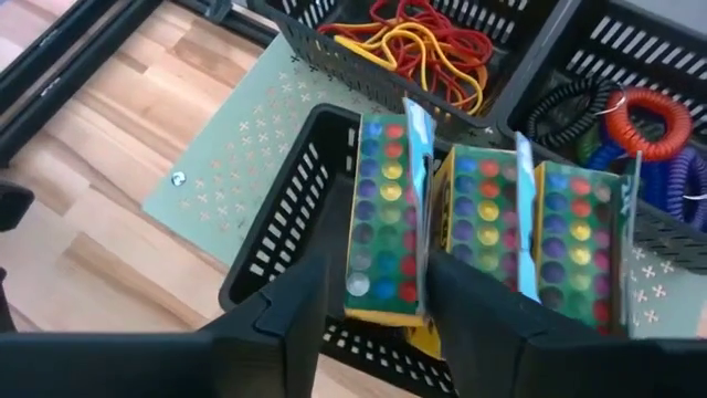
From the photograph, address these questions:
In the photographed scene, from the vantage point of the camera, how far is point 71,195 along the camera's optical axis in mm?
393

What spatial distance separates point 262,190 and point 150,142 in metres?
0.262

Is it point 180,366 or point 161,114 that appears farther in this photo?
point 161,114

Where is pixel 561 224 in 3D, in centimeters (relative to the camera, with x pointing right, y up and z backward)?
(6.9, -0.7, -11.6)

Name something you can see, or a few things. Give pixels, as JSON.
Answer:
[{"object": "black mesh tray", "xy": [299, 210]}]

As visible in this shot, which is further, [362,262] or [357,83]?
[357,83]

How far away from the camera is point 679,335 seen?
7.66 inches

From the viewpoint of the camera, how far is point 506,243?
0.110 meters

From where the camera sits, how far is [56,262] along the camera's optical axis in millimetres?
370

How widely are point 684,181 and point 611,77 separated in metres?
0.080

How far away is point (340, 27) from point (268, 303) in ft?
0.760

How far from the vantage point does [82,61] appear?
0.430m

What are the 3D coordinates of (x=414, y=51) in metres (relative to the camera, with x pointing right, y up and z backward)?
(0.043, 0.102, -0.240)

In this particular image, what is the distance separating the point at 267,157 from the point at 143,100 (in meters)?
0.292

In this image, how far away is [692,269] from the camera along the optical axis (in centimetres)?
20.1

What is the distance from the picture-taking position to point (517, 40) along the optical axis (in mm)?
241

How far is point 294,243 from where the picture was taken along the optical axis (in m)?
0.200

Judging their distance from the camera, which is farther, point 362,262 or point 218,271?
point 218,271
